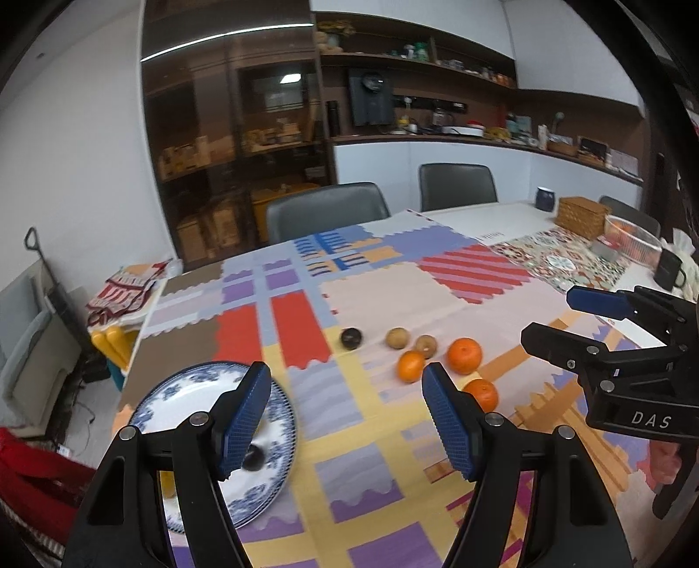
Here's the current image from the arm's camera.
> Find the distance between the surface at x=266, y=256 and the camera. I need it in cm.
61.2 centimeters
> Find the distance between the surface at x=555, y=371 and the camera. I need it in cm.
24.7 centimeters
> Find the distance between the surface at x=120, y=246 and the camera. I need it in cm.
117.8 centimeters
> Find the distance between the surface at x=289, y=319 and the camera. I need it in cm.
39.5 centimeters
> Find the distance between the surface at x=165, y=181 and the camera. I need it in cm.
95.7 centimeters
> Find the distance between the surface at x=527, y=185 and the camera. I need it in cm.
155.8 centimeters
